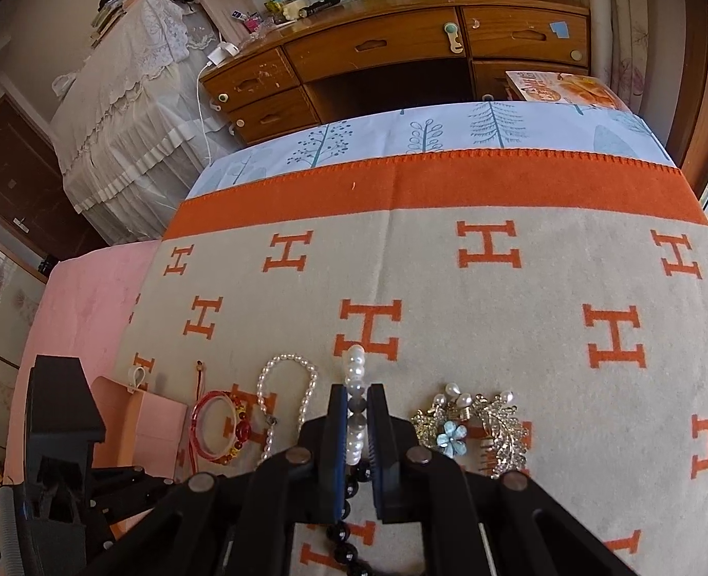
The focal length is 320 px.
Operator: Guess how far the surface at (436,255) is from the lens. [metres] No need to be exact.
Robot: 0.23 m.
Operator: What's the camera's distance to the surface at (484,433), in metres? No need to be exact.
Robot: 0.16 m.
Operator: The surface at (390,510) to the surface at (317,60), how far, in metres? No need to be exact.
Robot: 0.99 m.
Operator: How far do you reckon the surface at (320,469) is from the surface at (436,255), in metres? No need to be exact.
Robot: 0.18 m.
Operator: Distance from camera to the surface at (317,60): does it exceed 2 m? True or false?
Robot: False.
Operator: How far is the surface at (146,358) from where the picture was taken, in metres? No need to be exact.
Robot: 0.29 m.
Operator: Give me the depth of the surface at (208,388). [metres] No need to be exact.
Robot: 0.24 m.
